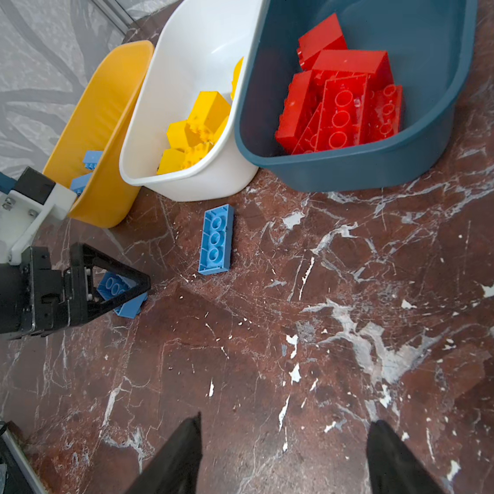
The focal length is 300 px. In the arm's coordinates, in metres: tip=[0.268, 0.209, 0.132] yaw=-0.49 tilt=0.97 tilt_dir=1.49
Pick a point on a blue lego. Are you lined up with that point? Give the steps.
Blue lego: pixel (216, 246)
Where the gripper would land if lowered vertically: (371, 411)
Error right in the picture ≈ -0.133 m
Error up in the picture ≈ 0.139 m
Picture right, in the arm's axes = (cos(yaw), sin(yaw)) = (cos(-0.49), sin(-0.49)) = (0.882, -0.471)
Picture up, in the arm's axes = (-sin(yaw), cos(yaw)) = (0.471, 0.882)
Move = error right × picture right + error up × picture up = -0.133 × (0.882, -0.471) + 0.139 × (0.471, 0.882) = (-0.052, 0.185) m
New position = tip + move = (0.268, 0.209) + (-0.052, 0.185) = (0.216, 0.394) m
Length of the move = √((-0.052)² + 0.185²) = 0.192 m
Lined up (within 0.02 m)? 0.192 ≥ 0.02, so no
